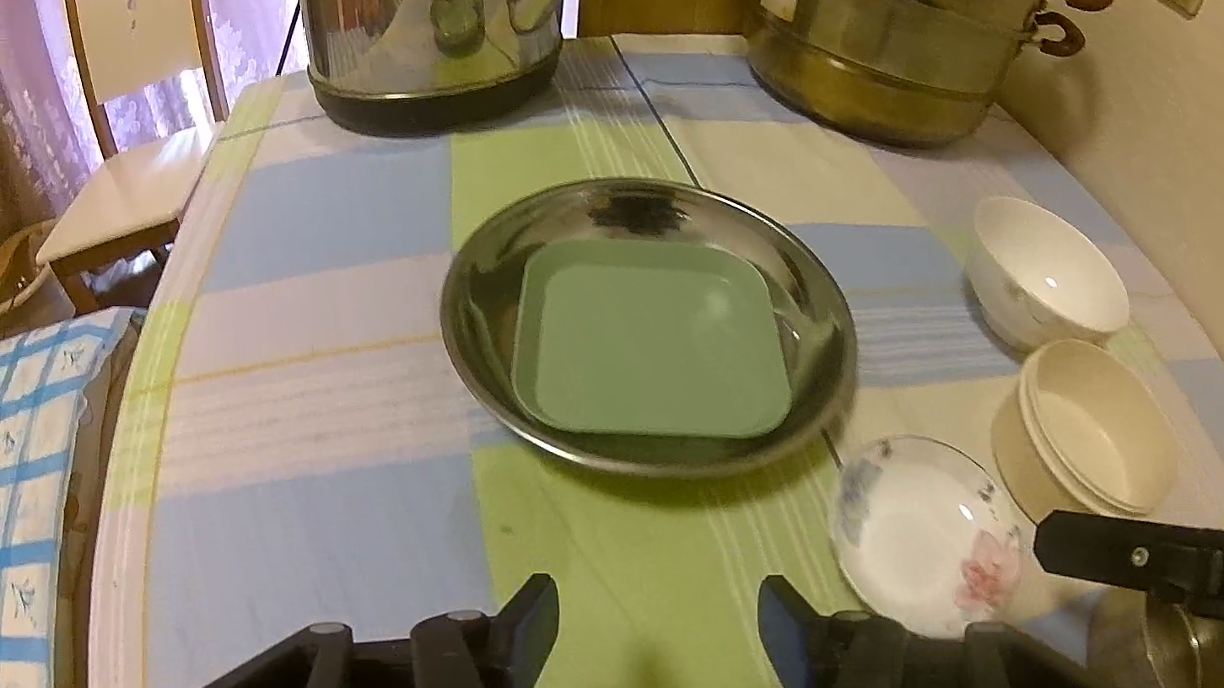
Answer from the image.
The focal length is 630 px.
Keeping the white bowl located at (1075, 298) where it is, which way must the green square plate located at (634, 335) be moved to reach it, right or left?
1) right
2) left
1)
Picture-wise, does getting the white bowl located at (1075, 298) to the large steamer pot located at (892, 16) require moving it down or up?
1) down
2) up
2)
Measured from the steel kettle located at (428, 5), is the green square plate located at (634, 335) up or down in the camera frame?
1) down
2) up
1)
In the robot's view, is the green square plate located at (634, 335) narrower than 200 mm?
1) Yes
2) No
1)
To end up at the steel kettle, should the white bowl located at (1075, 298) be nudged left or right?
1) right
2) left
2)
